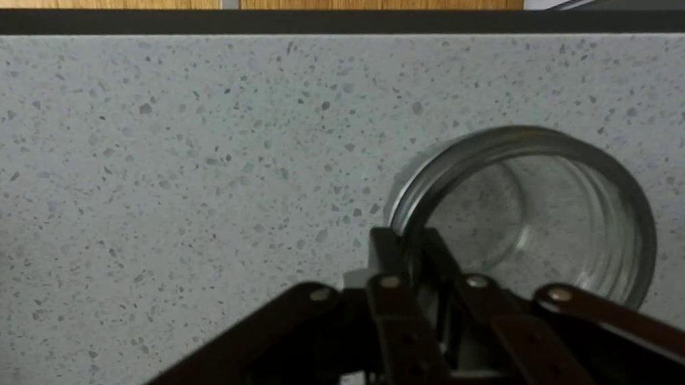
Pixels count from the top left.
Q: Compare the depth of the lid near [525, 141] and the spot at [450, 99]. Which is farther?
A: the spot at [450, 99]
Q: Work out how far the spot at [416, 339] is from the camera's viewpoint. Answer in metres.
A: 0.097 metres
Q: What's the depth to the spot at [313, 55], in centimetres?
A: 21.7 centimetres
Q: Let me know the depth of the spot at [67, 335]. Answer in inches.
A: 9.0 inches
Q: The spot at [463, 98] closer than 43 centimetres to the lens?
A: yes
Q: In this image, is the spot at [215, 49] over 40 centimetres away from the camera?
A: no
